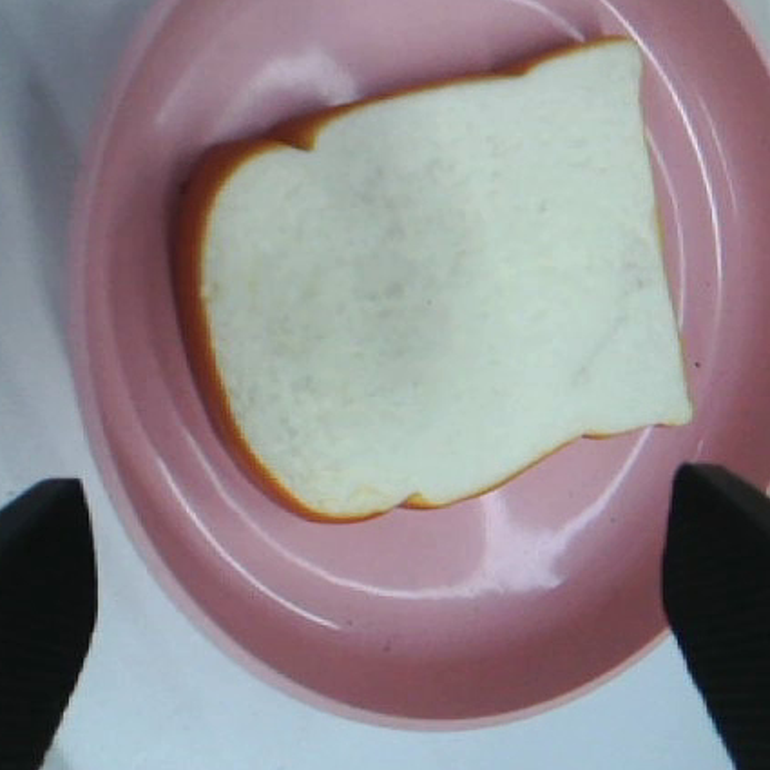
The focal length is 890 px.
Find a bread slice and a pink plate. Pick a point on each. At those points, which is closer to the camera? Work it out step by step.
Bread slice: pixel (424, 301), depth ≈ 20.8 cm
Pink plate: pixel (477, 611), depth ≈ 24.8 cm
Comparison: 20.8 < 24.8
Answer: bread slice
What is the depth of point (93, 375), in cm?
18.5
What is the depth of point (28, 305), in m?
0.201
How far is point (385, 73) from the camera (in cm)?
22.5
